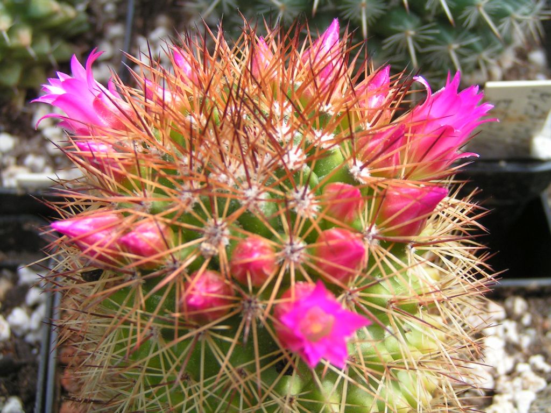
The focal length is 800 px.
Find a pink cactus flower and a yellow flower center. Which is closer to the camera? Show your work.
Pink cactus flower: at (442, 128), depth: about 11.9 cm
Yellow flower center: at (316, 324), depth: about 9.7 cm
Comparison: 9.7 < 11.9
Answer: yellow flower center
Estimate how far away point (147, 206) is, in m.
0.113
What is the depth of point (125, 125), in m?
0.123
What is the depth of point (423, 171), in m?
0.125
